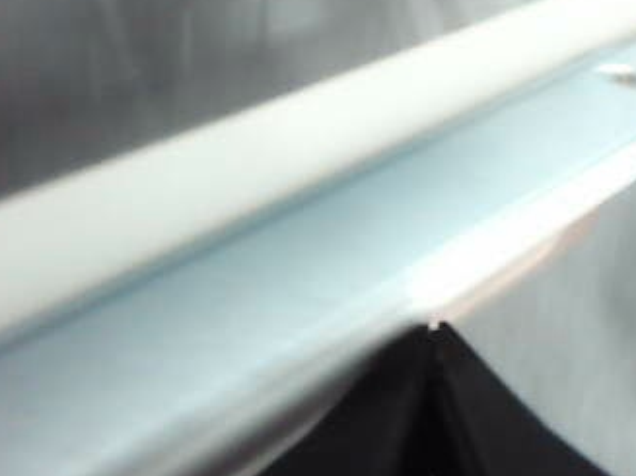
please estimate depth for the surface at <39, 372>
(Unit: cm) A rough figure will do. 12 centimeters
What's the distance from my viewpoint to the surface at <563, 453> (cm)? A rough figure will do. 9 centimeters
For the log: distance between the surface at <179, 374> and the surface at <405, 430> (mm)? 31 millimeters
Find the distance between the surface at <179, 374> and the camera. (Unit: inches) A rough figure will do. 5 inches
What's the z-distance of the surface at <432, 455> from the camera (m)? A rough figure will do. 0.11 meters
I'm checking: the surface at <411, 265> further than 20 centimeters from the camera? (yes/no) no
